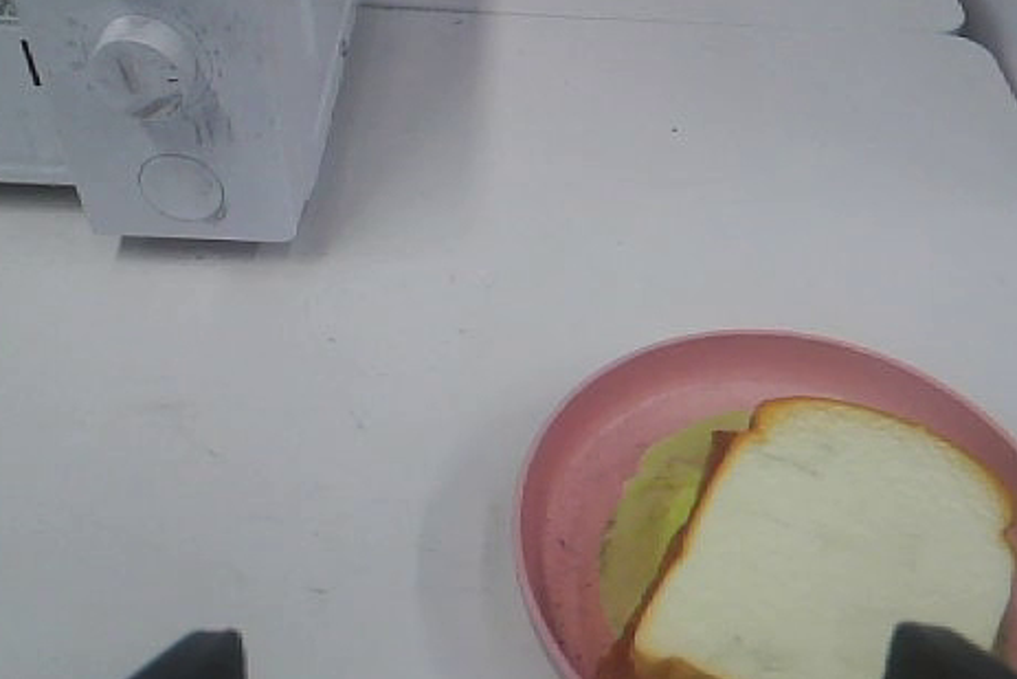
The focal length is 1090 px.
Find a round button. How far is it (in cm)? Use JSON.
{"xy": [181, 187], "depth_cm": 48.6}
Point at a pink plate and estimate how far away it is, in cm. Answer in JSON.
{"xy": [675, 385], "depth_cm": 46.1}
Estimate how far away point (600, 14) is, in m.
0.694
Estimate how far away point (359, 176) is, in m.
0.573
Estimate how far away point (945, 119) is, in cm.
63.5
